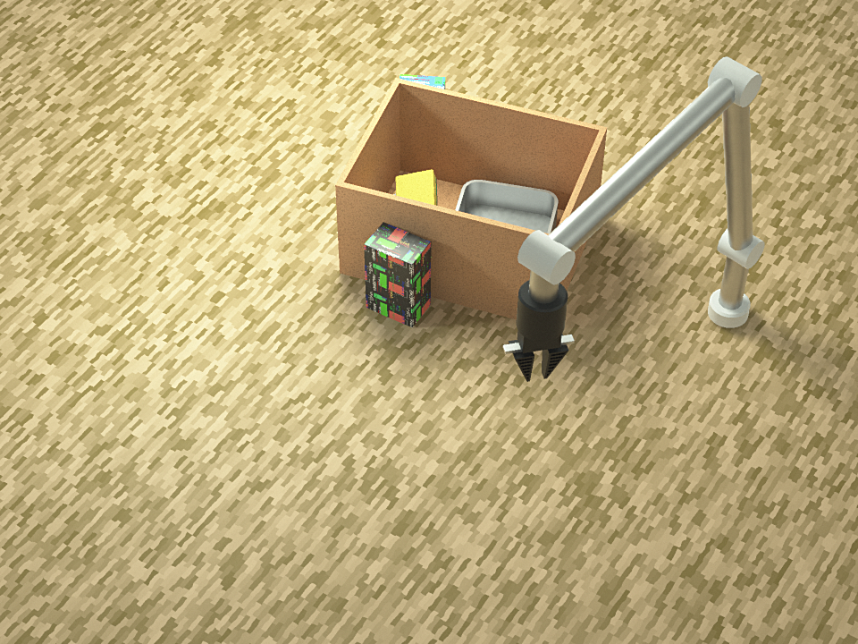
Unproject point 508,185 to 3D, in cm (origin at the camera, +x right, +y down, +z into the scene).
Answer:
(14.8, -25.2, 321.8)

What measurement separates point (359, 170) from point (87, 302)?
541mm

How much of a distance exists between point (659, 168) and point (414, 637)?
797 millimetres

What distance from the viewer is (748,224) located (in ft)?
9.445

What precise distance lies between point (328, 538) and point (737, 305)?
840mm

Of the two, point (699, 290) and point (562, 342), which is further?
point (699, 290)

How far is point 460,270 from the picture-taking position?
3.040 metres

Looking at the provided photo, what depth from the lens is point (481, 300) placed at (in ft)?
10.100

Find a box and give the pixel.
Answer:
(398, 274)

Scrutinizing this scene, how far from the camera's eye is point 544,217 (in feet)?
10.645

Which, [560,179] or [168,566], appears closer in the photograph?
[168,566]

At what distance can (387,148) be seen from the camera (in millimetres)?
3207

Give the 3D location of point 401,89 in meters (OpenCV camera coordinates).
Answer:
(-0.050, -0.424, 3.182)

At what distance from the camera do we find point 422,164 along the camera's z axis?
3301mm

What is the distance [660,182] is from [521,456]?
0.715 metres

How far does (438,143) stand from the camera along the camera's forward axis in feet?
10.656

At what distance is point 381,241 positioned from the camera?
117.53 inches

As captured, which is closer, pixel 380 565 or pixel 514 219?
pixel 380 565
